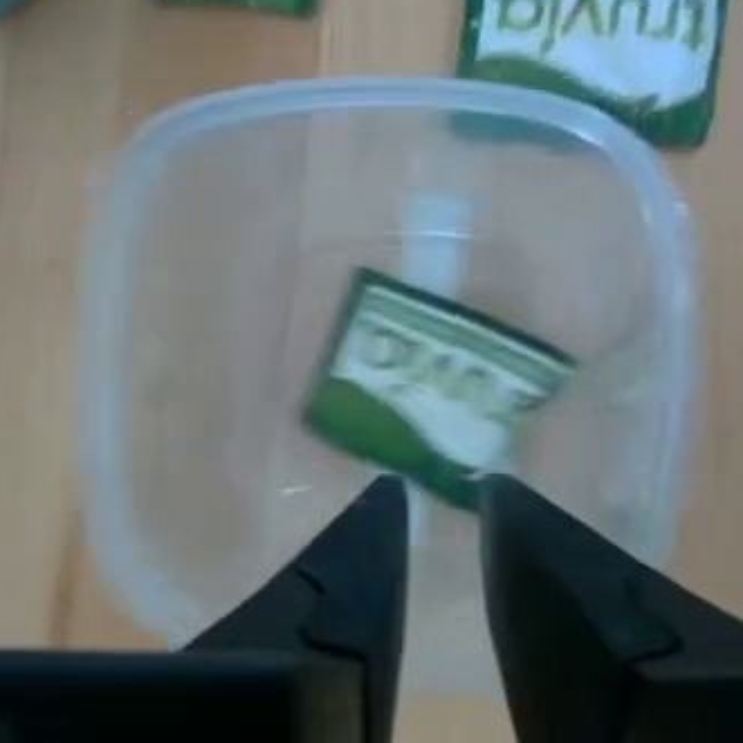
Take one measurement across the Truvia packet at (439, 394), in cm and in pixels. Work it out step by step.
Physical size ≈ 4.2 cm
Endpoints: (332, 341), (515, 432)
Apparent size = √((515 − 332)² + (432 − 341)²) = 204 px
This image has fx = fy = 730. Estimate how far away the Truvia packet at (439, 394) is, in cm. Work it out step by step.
Distance = focal length × physical size / apparent size = 730 × 4.2 / 204 = 15.0 cm
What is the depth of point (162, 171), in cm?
16.9
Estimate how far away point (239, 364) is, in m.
0.163
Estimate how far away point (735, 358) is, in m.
0.143
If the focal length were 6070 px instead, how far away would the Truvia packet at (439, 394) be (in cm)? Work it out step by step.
Distance = focal length × physical size / apparent size = 6070 × 4.2 / 204 = 125.0 cm
